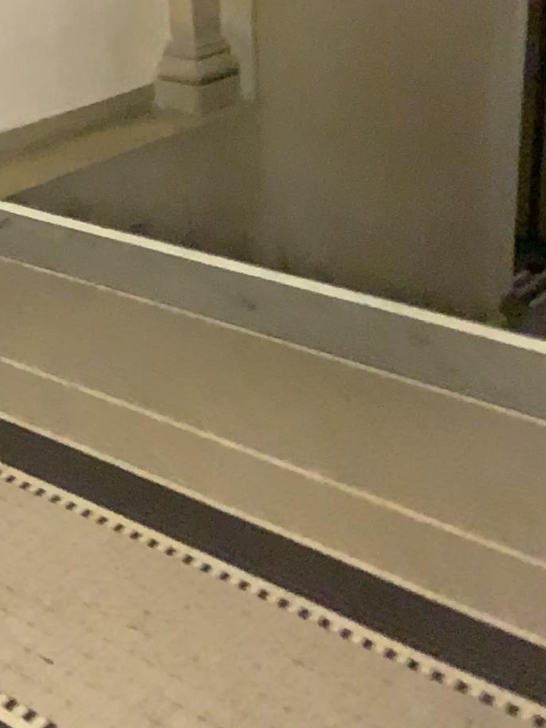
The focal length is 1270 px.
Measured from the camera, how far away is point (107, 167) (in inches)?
174

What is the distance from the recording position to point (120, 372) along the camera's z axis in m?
2.86

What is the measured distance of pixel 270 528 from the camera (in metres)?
2.31

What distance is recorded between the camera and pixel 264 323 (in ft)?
10.1

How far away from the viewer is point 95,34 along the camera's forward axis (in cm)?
454

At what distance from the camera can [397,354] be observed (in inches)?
115

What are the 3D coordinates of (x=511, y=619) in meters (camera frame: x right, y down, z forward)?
(0.37, 0.39, 2.09)

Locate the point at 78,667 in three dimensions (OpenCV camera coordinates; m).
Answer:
(-0.30, 0.45, 1.99)

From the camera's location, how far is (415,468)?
249cm

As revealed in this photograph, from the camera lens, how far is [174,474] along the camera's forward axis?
8.11ft

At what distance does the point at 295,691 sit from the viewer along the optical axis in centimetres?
194
